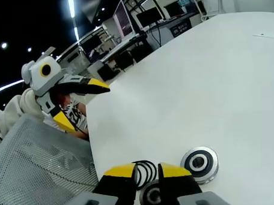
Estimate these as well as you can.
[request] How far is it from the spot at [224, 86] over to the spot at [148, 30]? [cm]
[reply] 232.6 cm
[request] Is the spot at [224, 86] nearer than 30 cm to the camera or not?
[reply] yes
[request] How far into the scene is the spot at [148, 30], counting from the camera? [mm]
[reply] 2104 mm
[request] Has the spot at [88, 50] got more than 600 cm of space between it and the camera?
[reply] no
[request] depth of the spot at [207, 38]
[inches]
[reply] 15.8 in
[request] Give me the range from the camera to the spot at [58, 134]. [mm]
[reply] 255 mm
